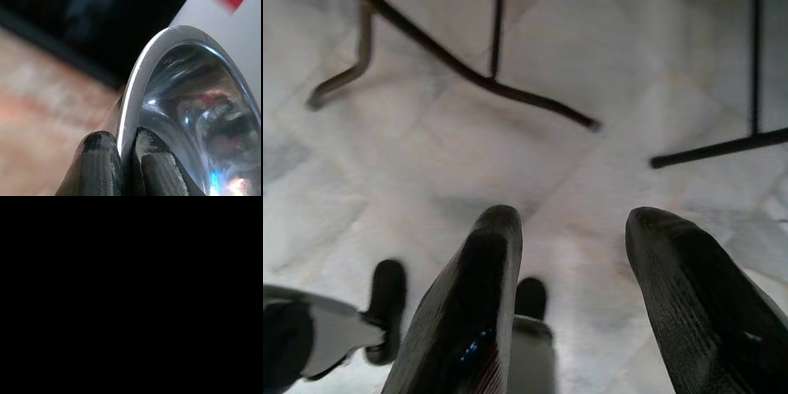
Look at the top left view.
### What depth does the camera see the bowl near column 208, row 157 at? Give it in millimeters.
Estimated at 198 mm.

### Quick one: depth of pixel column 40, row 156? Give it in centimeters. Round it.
Maybe 37 cm.

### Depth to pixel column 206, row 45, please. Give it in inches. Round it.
It's about 6 in away.

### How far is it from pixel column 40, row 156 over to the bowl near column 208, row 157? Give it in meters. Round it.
Just about 0.25 m.

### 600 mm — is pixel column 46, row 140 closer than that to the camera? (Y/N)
Y

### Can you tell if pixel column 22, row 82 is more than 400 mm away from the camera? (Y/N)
Y

